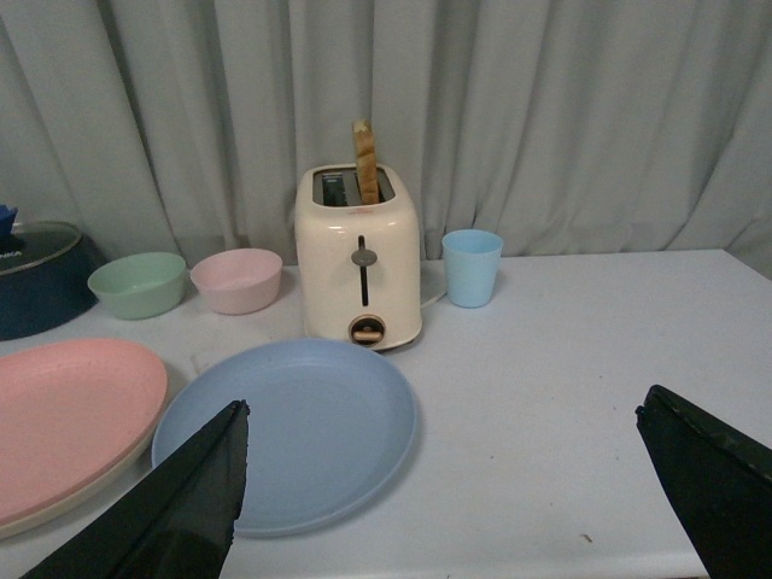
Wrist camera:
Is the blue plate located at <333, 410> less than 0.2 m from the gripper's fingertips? No.
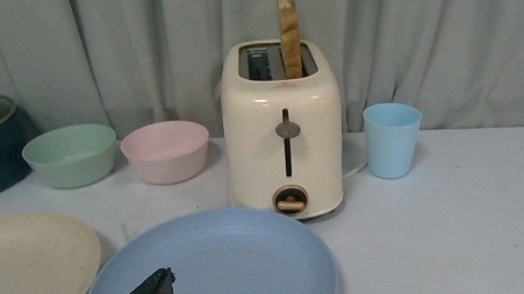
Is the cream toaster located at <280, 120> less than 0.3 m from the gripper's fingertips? No.
